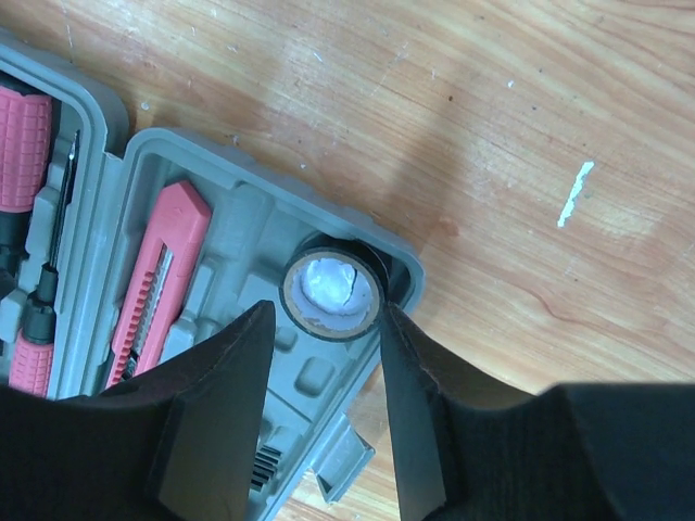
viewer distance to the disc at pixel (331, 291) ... 16.9cm
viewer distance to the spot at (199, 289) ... 18.9cm
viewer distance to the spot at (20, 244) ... 18.8cm
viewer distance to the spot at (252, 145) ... 17.0cm
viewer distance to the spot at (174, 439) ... 6.2cm
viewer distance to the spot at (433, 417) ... 6.6cm
